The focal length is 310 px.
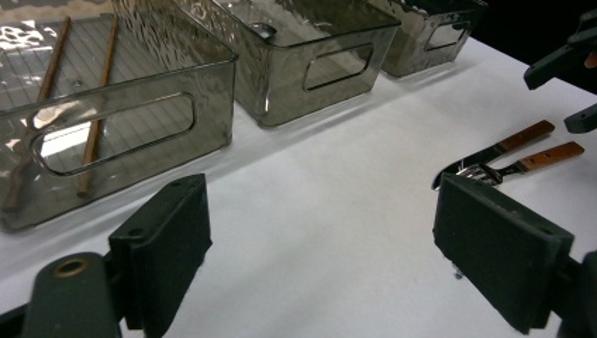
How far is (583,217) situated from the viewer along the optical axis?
261 mm

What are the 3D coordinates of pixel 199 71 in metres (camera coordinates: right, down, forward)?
(-0.057, -0.057, 0.177)

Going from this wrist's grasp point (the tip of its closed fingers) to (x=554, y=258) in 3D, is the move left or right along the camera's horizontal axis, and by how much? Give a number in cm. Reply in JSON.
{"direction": "right", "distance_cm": 4.2}

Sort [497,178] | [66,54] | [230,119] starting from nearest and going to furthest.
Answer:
[230,119], [497,178], [66,54]

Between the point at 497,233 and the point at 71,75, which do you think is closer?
the point at 497,233

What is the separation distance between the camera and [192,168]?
22.1 cm

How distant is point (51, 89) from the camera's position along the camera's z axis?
0.25m

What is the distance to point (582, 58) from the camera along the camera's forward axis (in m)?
0.27

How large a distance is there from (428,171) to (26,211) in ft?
0.92

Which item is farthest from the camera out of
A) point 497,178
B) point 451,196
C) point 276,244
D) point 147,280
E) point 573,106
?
point 573,106

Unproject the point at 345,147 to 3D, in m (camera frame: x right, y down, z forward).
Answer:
(0.043, -0.019, 0.268)

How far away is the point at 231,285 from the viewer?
170mm

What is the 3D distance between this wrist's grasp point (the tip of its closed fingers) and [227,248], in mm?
98

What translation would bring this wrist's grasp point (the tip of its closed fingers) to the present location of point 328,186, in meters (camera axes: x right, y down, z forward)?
(0.014, 0.007, 0.121)

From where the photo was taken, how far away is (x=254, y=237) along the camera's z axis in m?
0.19

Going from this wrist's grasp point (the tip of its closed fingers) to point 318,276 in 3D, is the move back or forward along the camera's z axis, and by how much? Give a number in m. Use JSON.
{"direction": "forward", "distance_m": 0.070}

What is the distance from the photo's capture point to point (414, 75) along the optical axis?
38.8 cm

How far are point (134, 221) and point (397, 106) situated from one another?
1.018 feet

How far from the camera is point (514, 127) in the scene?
34.4 centimetres

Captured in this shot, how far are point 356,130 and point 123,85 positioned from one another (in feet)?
0.65

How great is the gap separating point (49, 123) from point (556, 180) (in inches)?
15.56

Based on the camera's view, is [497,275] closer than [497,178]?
Yes

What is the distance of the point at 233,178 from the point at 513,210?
0.588 ft

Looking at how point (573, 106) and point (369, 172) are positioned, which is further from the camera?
point (573, 106)

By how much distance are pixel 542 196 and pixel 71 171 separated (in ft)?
1.18

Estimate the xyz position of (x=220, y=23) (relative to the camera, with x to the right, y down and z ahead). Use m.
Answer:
(-0.063, -0.119, 0.248)

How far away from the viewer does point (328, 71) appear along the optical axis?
1.144ft
